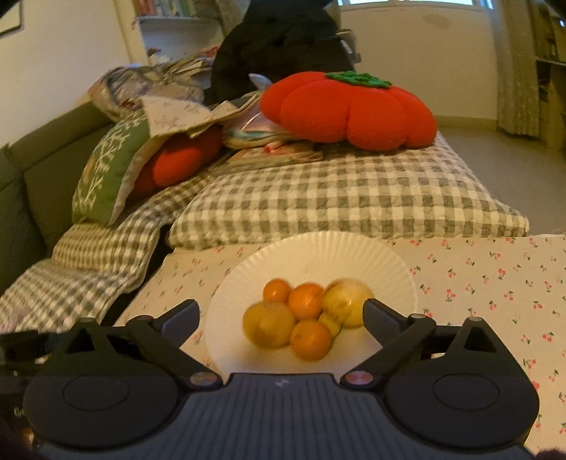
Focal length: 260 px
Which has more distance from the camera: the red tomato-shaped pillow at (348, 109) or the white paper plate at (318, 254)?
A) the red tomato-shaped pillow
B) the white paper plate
A
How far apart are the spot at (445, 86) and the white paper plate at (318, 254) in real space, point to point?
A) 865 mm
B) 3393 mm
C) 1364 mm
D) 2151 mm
D
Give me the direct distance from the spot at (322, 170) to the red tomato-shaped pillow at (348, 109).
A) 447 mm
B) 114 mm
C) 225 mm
B
